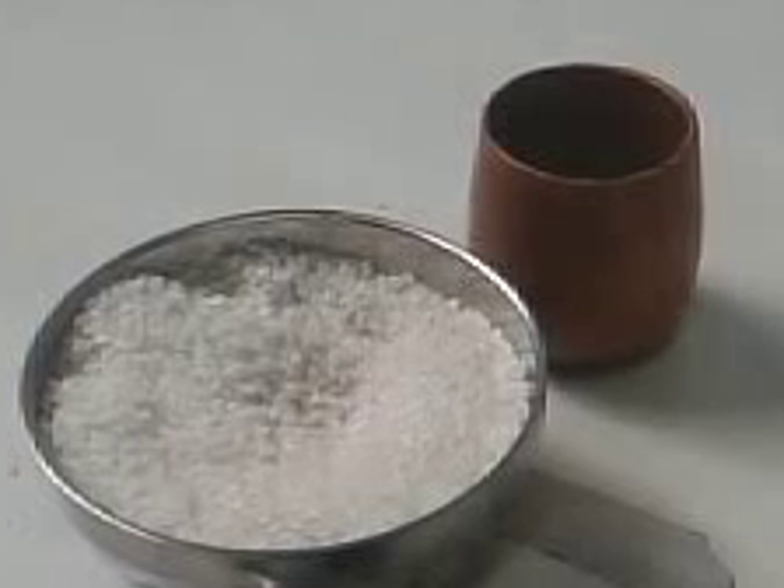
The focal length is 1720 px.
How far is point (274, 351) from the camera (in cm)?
48.7
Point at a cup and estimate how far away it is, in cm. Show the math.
Position in the image: (631, 183)
Opposite edges: (586, 64), (586, 365)
Span in pixels = 365 - 64 = 301 px
Physical span ≈ 9.5 cm
Distance = focal length · physical span / span in pixels = 1720 · 9.5 / 301 = 54.3 cm
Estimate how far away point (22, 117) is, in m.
0.650
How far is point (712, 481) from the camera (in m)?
0.524
